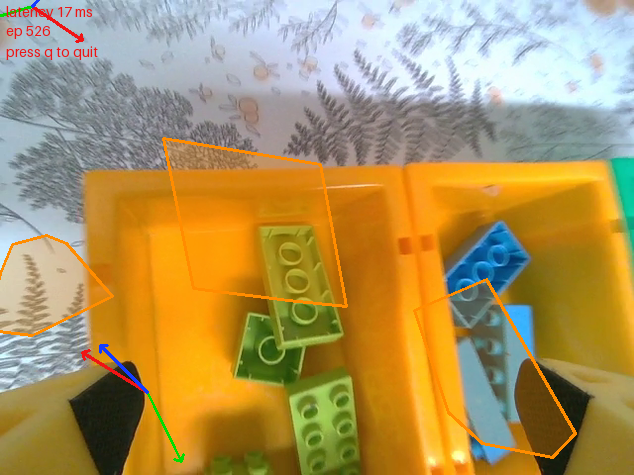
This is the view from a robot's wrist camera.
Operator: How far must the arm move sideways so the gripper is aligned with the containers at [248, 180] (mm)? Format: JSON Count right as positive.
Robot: {"right_mm": -29}
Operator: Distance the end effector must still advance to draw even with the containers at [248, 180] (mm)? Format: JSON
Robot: {"answer_mm": 71}
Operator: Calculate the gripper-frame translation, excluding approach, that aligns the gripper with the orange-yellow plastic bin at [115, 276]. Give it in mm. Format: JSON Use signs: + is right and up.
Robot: {"right_mm": -69, "up_mm": 6}
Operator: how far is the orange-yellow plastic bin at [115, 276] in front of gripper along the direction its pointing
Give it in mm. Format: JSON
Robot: {"answer_mm": 38}
